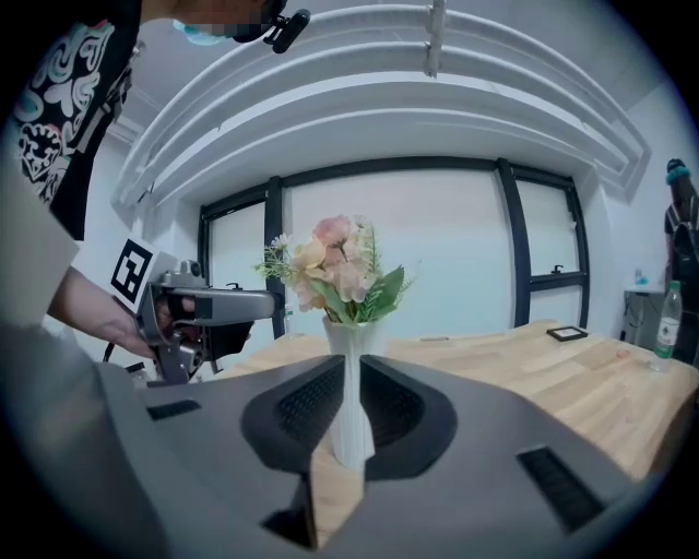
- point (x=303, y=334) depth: 0.77 m
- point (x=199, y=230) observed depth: 1.23 m
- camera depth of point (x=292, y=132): 0.77 m
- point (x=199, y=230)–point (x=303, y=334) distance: 1.49 m
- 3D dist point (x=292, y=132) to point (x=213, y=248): 1.23 m
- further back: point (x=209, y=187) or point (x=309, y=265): point (x=209, y=187)
